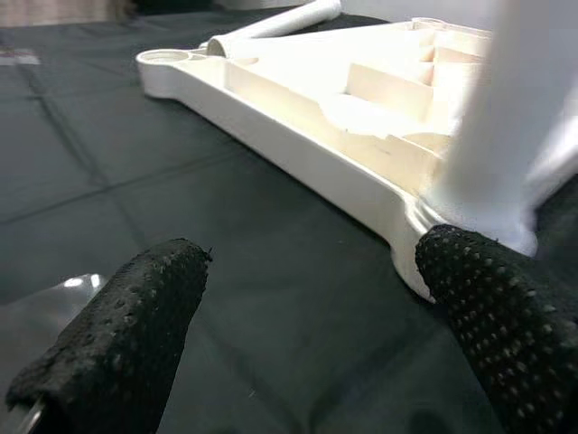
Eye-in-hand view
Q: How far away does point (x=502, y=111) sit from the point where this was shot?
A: 130 millimeters, roughly.
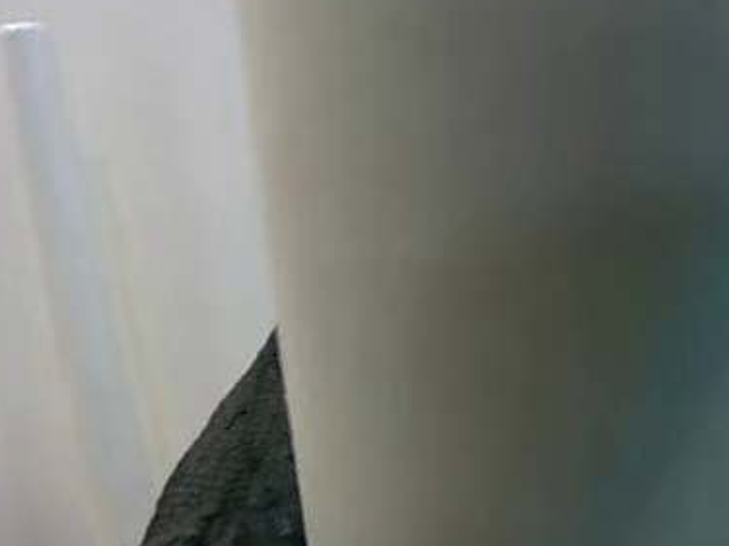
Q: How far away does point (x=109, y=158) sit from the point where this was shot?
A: 456 millimeters, roughly.
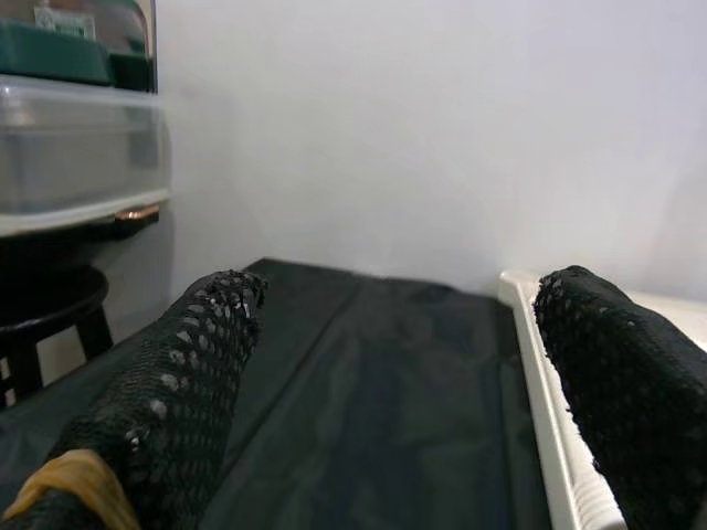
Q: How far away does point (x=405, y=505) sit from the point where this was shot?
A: 261 millimeters, roughly.
